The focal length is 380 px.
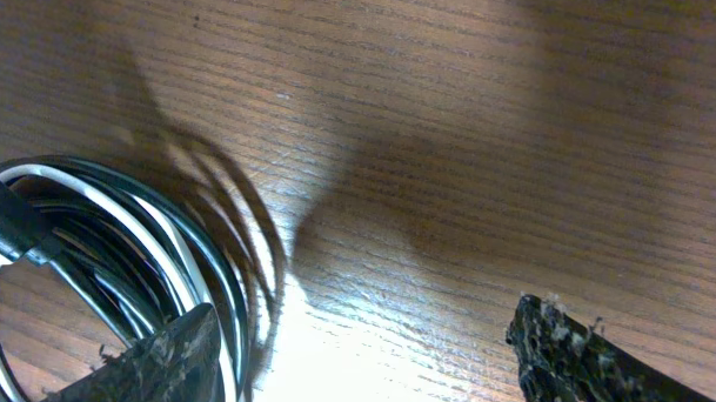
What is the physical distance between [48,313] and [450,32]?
178 millimetres

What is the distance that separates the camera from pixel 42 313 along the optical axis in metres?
0.145

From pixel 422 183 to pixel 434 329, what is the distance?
48 mm

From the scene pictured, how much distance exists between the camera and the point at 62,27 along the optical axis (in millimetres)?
136

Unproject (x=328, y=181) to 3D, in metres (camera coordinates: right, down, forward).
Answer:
(-0.010, -0.006, 0.127)

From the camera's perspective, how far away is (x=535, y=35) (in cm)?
11.5

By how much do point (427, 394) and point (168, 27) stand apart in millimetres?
153

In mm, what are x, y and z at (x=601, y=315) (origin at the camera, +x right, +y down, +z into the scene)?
(76, 36, 118)

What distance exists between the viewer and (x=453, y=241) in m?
0.122

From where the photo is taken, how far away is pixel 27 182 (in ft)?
0.437

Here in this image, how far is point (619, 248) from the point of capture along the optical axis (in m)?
0.116

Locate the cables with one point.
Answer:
(91, 238)

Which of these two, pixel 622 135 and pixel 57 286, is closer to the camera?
pixel 622 135

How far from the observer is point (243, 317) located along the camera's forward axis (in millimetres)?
128

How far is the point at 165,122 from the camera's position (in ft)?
0.437

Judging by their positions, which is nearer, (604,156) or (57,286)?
(604,156)

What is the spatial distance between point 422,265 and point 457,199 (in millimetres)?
24

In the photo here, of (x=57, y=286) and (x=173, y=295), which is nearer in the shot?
(x=173, y=295)
